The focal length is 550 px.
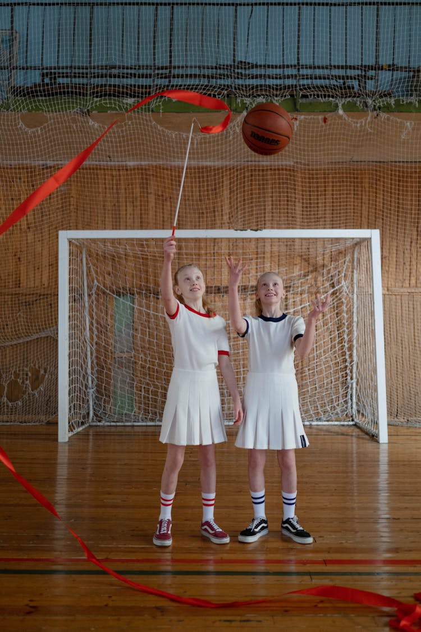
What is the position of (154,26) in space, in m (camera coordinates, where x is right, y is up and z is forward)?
(-0.62, 3.20, 6.07)

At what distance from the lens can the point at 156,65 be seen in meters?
5.98

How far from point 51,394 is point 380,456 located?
369 cm

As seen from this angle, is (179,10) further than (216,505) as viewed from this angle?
Yes

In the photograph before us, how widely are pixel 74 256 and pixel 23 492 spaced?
2928 millimetres

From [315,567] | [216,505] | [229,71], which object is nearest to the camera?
[315,567]

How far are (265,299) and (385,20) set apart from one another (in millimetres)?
4976

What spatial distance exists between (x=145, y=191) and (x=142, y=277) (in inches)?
39.9

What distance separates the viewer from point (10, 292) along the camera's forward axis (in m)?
6.36

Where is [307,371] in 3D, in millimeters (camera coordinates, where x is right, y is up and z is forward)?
(1089, -619, 6188)

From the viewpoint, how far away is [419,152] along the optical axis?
6039 mm

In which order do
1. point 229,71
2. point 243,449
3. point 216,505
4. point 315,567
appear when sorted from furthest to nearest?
point 229,71 → point 243,449 → point 216,505 → point 315,567

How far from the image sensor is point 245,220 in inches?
253

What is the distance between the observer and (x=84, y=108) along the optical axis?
532cm

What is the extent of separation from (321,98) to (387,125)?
724mm

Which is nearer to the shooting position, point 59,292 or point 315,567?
point 315,567

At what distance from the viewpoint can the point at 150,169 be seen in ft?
21.1

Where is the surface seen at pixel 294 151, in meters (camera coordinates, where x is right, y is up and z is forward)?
(0.93, 1.82, 6.09)

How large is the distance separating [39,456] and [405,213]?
15.5 feet

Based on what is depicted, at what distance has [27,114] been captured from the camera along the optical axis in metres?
5.38

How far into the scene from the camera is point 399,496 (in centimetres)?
327

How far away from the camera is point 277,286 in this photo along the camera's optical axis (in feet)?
8.73

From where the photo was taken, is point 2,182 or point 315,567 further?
point 2,182
